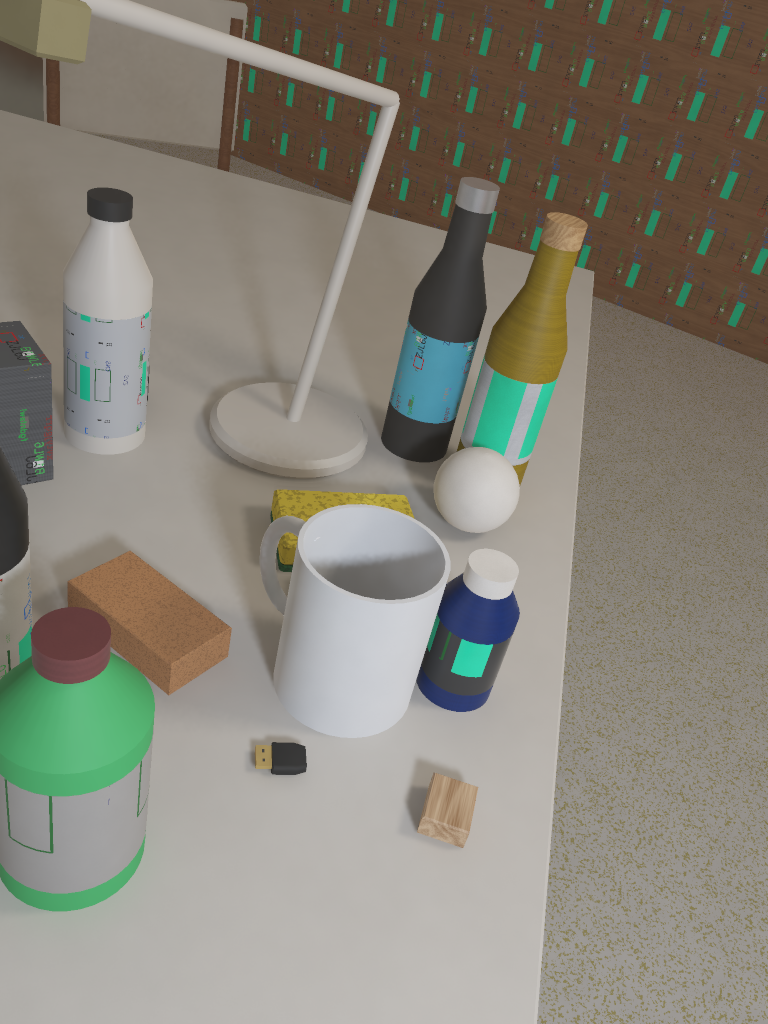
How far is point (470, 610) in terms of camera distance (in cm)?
52.2

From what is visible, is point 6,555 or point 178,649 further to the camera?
point 178,649

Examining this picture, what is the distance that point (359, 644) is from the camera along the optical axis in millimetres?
484

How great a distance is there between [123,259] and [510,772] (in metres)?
0.42

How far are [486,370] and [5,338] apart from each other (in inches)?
13.73

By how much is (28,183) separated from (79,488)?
2.130ft

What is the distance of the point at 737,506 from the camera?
2360 millimetres

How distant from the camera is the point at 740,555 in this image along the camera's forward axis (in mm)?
2174

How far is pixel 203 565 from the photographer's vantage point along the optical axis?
2.048 feet

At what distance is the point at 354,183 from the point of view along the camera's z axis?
3712 mm

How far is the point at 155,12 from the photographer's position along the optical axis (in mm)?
466

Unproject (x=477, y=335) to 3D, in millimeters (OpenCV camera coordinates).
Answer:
(75, -142, 734)

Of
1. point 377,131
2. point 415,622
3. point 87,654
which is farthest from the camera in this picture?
point 377,131

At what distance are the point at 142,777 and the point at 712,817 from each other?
1350 millimetres

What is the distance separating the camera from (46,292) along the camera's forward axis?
90.5 cm

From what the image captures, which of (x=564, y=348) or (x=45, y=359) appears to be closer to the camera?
(x=45, y=359)

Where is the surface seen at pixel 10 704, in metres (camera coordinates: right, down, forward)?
(-0.149, 0.077, 0.364)
